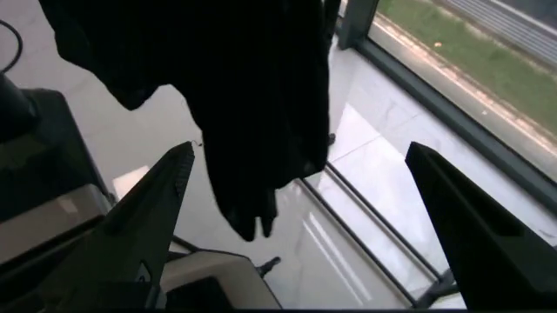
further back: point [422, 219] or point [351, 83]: Point [351, 83].
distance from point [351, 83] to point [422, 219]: 62.4 cm.
